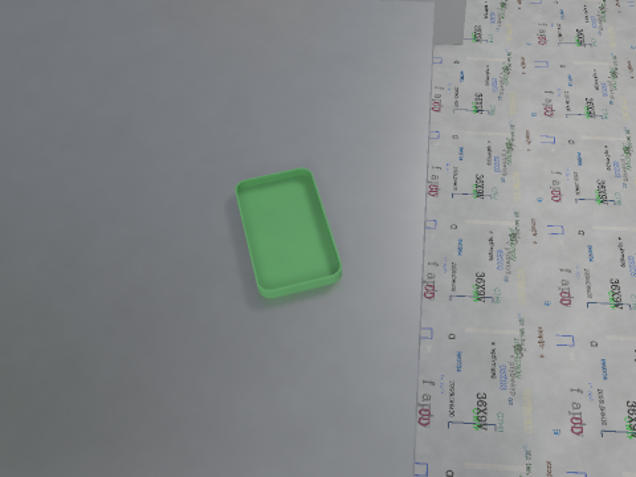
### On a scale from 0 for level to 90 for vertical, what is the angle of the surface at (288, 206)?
0 deg

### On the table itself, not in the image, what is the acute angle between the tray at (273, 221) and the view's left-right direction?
77 deg

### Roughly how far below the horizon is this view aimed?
52 deg

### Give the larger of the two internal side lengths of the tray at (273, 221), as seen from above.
7 inches

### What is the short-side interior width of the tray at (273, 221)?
4 inches

